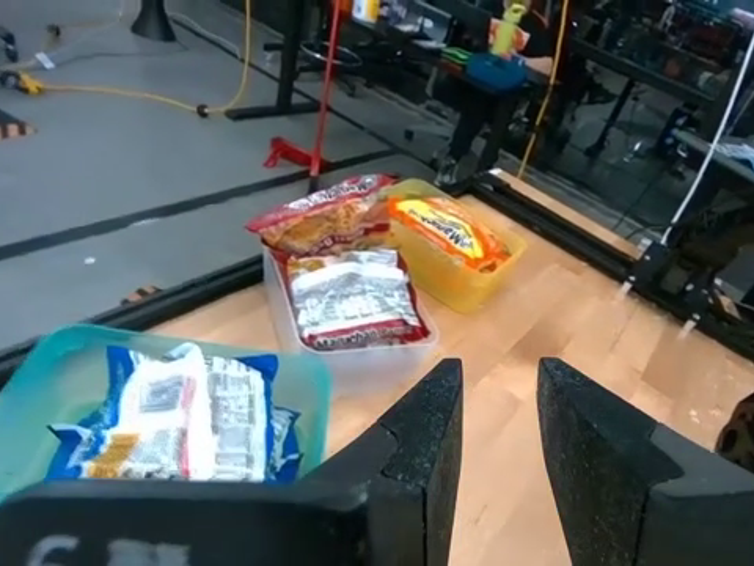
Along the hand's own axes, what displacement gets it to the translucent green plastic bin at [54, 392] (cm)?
left by 28.2, down by 12.9, forward by 20.1
